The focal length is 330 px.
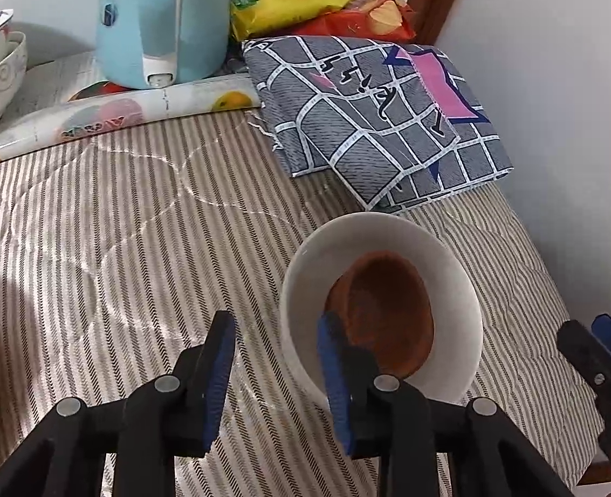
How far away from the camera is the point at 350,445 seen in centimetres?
6.7

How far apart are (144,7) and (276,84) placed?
122mm

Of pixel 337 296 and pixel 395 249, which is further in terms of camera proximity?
pixel 395 249

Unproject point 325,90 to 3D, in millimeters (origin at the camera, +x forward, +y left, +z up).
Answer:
(246, -19, 127)

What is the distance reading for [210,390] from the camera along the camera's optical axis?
0.258ft

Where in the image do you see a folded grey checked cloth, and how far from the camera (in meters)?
[378,116], 0.283 meters

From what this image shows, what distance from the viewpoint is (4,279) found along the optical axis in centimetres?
16.2

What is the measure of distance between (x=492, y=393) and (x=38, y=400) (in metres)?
0.327

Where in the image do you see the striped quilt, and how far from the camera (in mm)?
(93, 229), 202 mm

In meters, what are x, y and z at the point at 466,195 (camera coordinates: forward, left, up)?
(0.327, -0.176, 0.055)

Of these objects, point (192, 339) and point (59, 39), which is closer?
point (192, 339)

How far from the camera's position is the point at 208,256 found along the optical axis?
0.218m

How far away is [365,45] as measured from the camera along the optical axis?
11.03 inches

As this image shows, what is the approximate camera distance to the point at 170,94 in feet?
0.816

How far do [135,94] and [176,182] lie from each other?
0.309 feet

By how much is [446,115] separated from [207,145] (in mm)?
253

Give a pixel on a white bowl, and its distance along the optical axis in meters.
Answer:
(443, 272), 0.197 meters

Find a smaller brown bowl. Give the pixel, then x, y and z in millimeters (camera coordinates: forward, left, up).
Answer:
(389, 310), at (188, -50, -36)

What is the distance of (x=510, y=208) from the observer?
35.1 cm

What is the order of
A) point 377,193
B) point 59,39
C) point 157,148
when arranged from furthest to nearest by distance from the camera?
point 59,39
point 157,148
point 377,193

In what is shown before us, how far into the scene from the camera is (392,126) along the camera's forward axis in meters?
0.288
